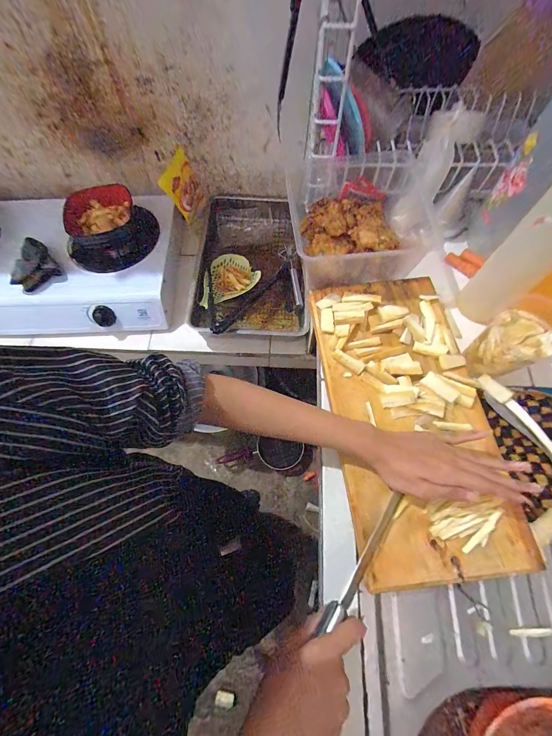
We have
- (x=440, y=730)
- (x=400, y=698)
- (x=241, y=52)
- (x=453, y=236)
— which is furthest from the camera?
(x=241, y=52)

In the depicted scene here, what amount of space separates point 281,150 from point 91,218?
1.569 feet

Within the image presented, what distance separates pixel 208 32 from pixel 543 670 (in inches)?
41.37

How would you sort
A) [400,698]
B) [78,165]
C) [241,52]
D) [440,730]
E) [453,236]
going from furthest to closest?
[78,165] > [241,52] > [453,236] > [440,730] > [400,698]

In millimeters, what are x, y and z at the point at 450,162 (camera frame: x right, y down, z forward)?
(274, -327, 490)

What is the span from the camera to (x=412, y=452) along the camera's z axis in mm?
334

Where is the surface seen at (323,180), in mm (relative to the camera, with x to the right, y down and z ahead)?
(80, -327, 529)

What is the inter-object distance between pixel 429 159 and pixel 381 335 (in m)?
0.301

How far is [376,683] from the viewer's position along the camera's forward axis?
0.322 m

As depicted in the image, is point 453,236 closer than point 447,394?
No

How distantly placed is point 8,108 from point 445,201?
2.968 ft

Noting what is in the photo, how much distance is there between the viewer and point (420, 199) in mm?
518

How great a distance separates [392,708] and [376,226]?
1.991 ft

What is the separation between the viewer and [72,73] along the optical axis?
1.851ft

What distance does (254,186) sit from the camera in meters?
0.801

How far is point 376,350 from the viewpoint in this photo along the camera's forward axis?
1.407 feet

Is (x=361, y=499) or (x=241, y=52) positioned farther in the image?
(x=241, y=52)

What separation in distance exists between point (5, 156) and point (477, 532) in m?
1.194

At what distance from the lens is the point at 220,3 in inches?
19.80

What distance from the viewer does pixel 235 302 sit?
2.336ft

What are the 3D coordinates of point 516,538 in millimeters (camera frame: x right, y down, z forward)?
(269, 191, 349)

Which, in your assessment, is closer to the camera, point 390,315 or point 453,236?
point 390,315

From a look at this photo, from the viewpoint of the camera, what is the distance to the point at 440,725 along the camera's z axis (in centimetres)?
39.8
